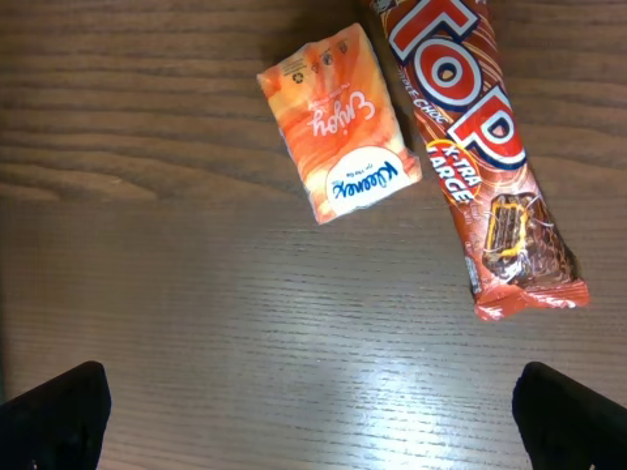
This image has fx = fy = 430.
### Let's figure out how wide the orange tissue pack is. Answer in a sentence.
A grasp on the orange tissue pack requires a jaw opening of about 49 mm.

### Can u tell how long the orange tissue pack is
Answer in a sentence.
The actual length of the orange tissue pack is close to 74 mm.

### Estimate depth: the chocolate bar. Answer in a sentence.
The photo places the chocolate bar at a depth of 188 mm.

